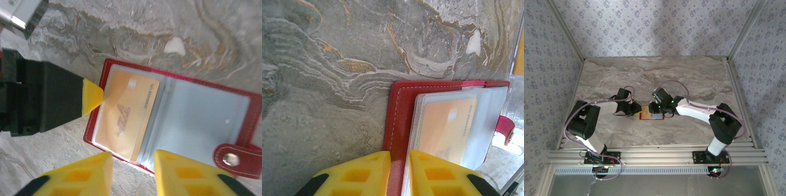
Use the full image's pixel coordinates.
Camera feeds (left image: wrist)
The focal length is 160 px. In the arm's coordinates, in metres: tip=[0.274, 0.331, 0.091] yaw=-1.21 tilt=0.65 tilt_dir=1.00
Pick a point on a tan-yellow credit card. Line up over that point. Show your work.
Tan-yellow credit card: at (125, 112)
Going straight down, the gripper lands at: (162, 138)
Gap right in the image ~ -0.037 m
Gap up in the image ~ 0.026 m
Image right, in the arm's axes = (cos(yaw), sin(yaw)) = (cos(-1.21), sin(-1.21)) = (0.353, -0.936)
Image up, in the arm's axes = (-sin(yaw), cos(yaw)) = (0.936, 0.353)
Move = gap right * image right + gap up * image up = -0.037 * (0.353, -0.936) + 0.026 * (0.936, 0.353) = (0.011, 0.044) m
Goal = tip + move = (0.274, 0.331) + (0.011, 0.044) = (0.285, 0.375) m
Distance to move = sqrt(0.011**2 + 0.044**2) = 0.045 m
Lined up to begin with (within 0.02 m)? 0.045 >= 0.02, so no
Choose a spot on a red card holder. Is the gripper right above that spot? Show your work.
Red card holder: at (241, 165)
Going straight down, the gripper lands at: (162, 138)
Gap right in the image ~ 0.063 m
Gap up in the image ~ -0.015 m
Image right, in the arm's axes = (cos(yaw), sin(yaw)) = (cos(-1.21), sin(-1.21)) = (0.353, -0.936)
Image up, in the arm's axes = (-sin(yaw), cos(yaw)) = (0.936, 0.353)
Move = gap right * image right + gap up * image up = 0.063 * (0.353, -0.936) + (-0.015) * (0.936, 0.353) = (0.008, -0.064) m
Goal = tip + move = (0.274, 0.331) + (0.008, -0.064) = (0.282, 0.267) m
Distance to move = sqrt(0.008**2 + (-0.064)**2) = 0.064 m
Lined up (within 0.02 m)? 0.064 >= 0.02, so no
